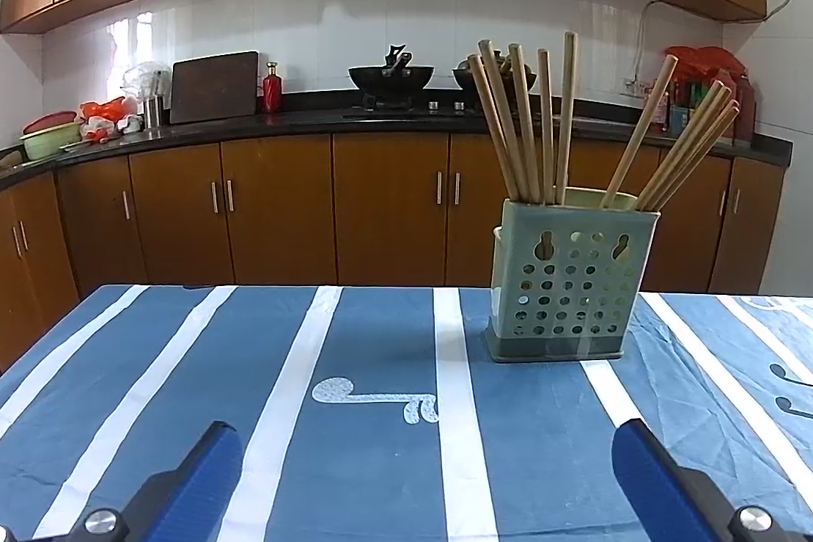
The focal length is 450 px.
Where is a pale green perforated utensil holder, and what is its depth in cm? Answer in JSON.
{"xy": [570, 265], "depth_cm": 35.8}
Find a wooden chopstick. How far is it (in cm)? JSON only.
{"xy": [489, 116], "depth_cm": 27.9}
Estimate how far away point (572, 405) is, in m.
0.344
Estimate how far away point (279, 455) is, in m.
0.284
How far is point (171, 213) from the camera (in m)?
1.417
